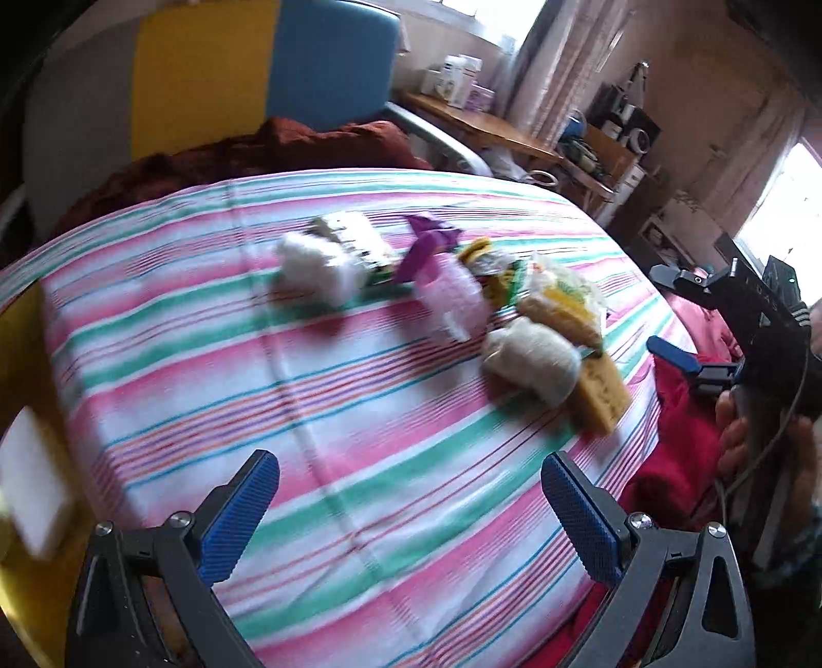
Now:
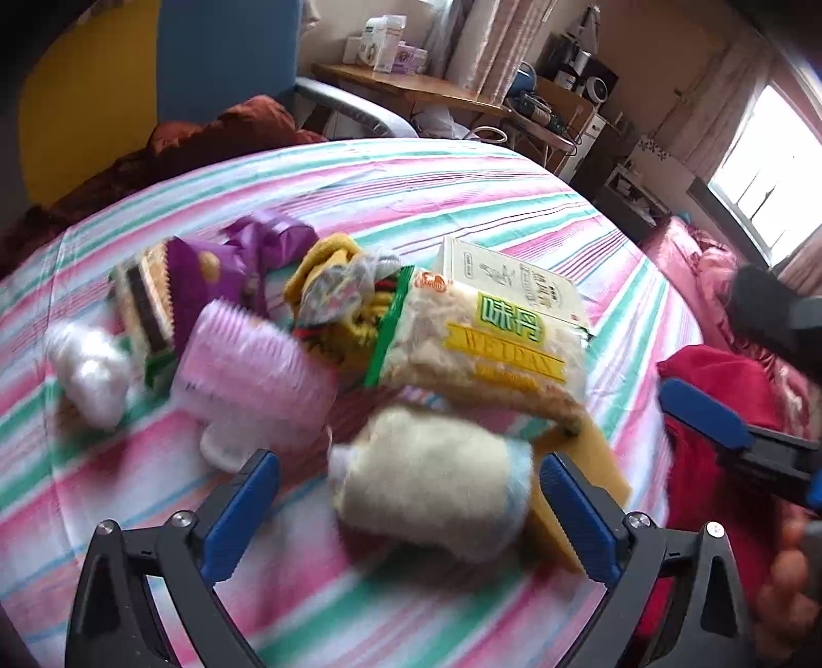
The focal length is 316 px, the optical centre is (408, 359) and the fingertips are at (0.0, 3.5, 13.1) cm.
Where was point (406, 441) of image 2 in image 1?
[529, 328]
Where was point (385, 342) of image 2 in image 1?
[516, 290]
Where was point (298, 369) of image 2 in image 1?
[478, 294]
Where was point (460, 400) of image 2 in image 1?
[548, 321]
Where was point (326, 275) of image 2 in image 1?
[487, 255]
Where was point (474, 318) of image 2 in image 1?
[555, 287]
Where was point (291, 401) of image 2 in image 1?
[476, 309]
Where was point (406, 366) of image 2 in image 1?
[528, 299]
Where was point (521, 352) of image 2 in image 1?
[574, 305]
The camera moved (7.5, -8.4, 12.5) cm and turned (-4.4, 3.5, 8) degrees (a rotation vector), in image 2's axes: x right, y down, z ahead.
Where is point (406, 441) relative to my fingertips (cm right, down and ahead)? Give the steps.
Match in image 1: (529, 328)
Lens distortion: small
With the camera's turn undone = (529, 328) rotated by (4.4, -3.5, -8) degrees = (502, 289)
Shift in y = 289 − 441 = -152 px
Pixels from centre = 289 − 359 = -70 px
Depth = (focal length × move down − pixels from centre × move ahead) ÷ shift = (316 × (-8.4) − (-70) × 12.5) ÷ (-152) = (-2654.4 − (-875)) ÷ (-152) = -1779.4 ÷ (-152) = 11.7 cm
Right of the camera = (x − centre x) × depth ÷ focal length = (406 − 408) × 11.7 ÷ 316 = -0.1 cm
Down from the camera = (y − centre y) × depth ÷ focal length = (441 − 359) × 11.7 ÷ 316 = 3.0 cm
From the fingertips = (right, down, depth) − fingertips = (-0.1, 3.0, 11.7) − (0.0, 3.5, 13.1) = (-0.1, -0.5, -1.4) cm
Would closing now pinch that exact spot? yes
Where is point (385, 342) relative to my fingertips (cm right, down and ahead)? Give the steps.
Match in image 1: (516, 290)
Lens distortion: too large to triangulate
Estimated depth ≈ 12.6 cm
Right of the camera = (x − centre x) × depth ÷ focal length = (385 − 408) × 12.6 ÷ 316 = -0.9 cm
Down from the camera = (y − centre y) × depth ÷ focal length = (342 − 359) × 12.6 ÷ 316 = -0.7 cm
From the fingertips = (right, down, depth) − fingertips = (-0.9, -0.7, 12.6) − (0.0, 3.5, 13.1) = (-0.9, -4.2, -0.5) cm
Would closing now pinch that exact spot? no
